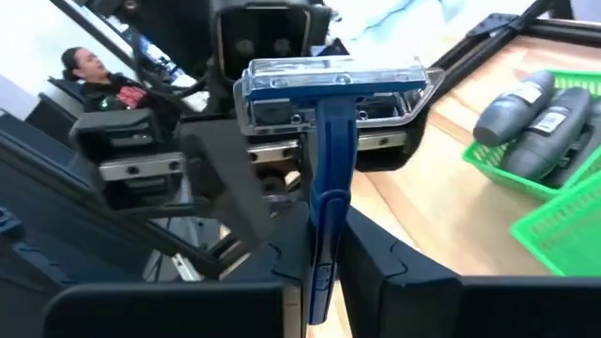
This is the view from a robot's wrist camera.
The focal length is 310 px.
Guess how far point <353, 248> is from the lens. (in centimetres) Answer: 7.7 cm.
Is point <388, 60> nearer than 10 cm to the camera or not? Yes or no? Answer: Yes.
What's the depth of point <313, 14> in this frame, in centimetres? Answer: 14.8 cm.
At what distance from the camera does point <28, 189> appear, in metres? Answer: 0.462 m.
